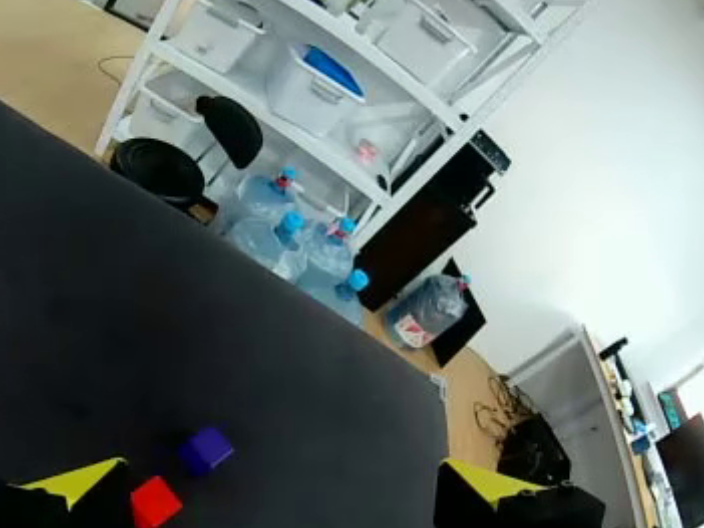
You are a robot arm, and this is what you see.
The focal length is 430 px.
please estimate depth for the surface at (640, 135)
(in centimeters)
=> 182.5 centimeters.
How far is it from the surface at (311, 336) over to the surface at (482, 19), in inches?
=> Just about 67.3 inches.
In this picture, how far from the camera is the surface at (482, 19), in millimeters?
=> Estimated at 1584 millimeters.
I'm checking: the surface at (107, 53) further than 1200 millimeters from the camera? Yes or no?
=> yes
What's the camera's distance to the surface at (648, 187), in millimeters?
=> 1942 millimeters.
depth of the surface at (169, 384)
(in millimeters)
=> Depth: 341 millimeters.
